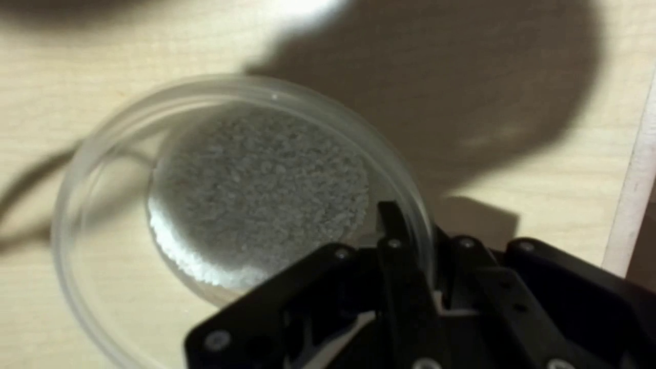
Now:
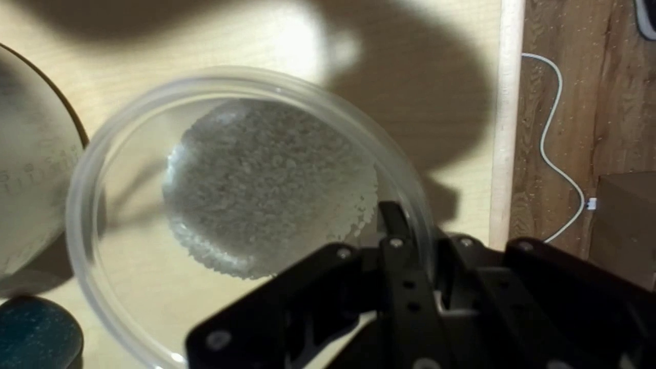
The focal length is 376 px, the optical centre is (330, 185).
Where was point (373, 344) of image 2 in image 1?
on the gripper
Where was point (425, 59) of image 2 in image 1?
[528, 65]
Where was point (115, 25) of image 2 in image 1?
out of view
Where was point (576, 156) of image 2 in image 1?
hidden
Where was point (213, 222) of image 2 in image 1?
moved
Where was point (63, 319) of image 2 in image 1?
out of view
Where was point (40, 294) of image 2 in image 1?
out of view
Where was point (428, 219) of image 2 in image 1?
on the gripper
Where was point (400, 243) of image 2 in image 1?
on the gripper
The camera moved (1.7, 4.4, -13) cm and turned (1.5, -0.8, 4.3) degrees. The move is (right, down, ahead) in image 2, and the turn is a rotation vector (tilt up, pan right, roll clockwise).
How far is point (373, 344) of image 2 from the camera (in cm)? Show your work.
Same point in image 1: it moves with the camera, so can't triangulate
Depth ≈ 7.9 cm
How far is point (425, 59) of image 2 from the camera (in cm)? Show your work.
Same point in image 1: (528, 65)
Lens distortion: small
Corrected for the turn = (528, 65) rotated by (-1.5, 0.8, -4.3) degrees = (524, 60)
Disparity in x = 524 − 425 = 99 px
Pixels from centre = 524 − 330 = 194 px
Depth = (focal length × move right − pixels from centre × move ahead) / disparity = (376 × 1.7 − 194 × (-13)) / 99 = (639.2 − (-2522)) / 99 = 3161.2 / 99 = 31.9 cm
